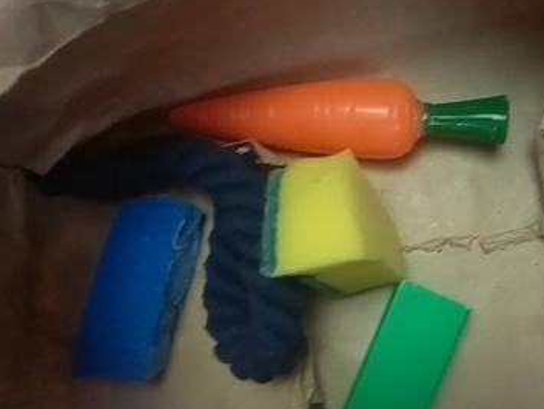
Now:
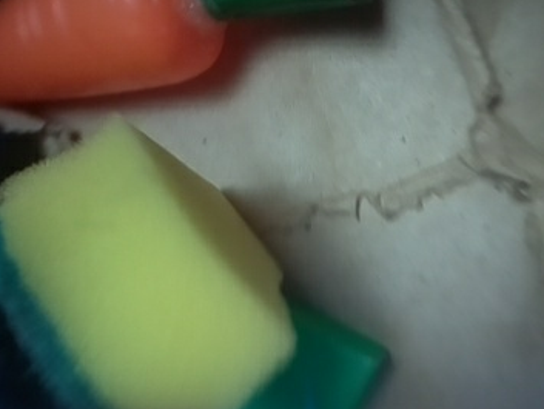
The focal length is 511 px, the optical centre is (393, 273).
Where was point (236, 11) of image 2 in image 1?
[439, 134]
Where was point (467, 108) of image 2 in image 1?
[534, 203]
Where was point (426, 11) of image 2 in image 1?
[520, 150]
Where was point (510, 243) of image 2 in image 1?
out of view
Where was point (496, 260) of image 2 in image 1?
[540, 282]
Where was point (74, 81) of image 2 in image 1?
[332, 146]
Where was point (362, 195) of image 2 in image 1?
[474, 238]
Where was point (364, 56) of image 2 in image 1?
[484, 165]
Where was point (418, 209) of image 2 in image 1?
[502, 250]
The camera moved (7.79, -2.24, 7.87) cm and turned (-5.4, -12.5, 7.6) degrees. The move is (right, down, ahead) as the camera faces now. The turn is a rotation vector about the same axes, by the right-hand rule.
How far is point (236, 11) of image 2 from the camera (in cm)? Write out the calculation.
Same point in image 1: (439, 134)
Lens distortion: too large to triangulate
Depth by eye ≈ 9.4 cm
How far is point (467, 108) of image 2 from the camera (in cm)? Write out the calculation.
Same point in image 1: (534, 203)
Lens distortion: small
With the camera's turn undone = (534, 203) rotated by (5.4, 12.5, -7.6) degrees = (652, 116)
Shift in x = 652 - 467 = 185 px
Pixels from centre = 652 - 393 = 259 px
Depth = (focal length · move right - pixels from centre · move ahead) / shift = (511 · 7.79 - 259 · 7.87) / 185 = (3980.69 - 2038.33) / 185 = 1942.36 / 185 = 10.5 cm
